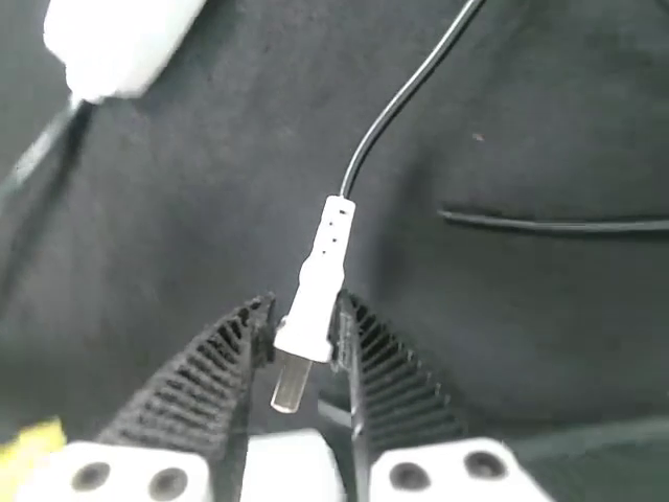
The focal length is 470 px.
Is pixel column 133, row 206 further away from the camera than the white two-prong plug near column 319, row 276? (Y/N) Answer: Y
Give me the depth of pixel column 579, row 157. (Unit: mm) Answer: 137 millimeters
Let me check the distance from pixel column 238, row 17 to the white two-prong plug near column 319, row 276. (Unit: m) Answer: 0.08 meters
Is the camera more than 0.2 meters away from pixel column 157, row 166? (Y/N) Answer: N
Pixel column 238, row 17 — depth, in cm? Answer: 15 centimeters
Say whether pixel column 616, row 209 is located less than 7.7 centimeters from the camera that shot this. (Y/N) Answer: N
